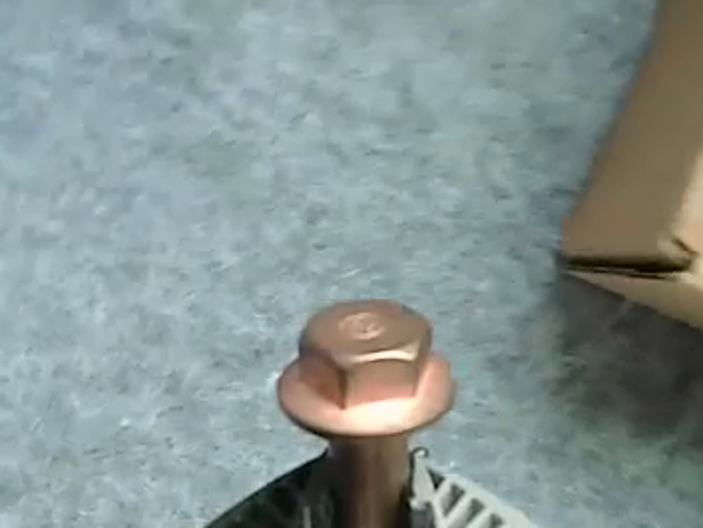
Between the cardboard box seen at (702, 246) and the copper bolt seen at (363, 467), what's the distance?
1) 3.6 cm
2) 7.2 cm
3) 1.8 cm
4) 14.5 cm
2
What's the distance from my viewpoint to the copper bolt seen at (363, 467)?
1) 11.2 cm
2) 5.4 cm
1
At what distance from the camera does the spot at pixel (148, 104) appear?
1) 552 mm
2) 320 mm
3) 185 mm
3
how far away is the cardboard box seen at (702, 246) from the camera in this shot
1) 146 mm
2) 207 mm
1
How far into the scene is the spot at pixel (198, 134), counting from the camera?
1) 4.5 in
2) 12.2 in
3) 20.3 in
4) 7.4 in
4
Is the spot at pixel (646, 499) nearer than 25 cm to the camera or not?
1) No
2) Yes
2
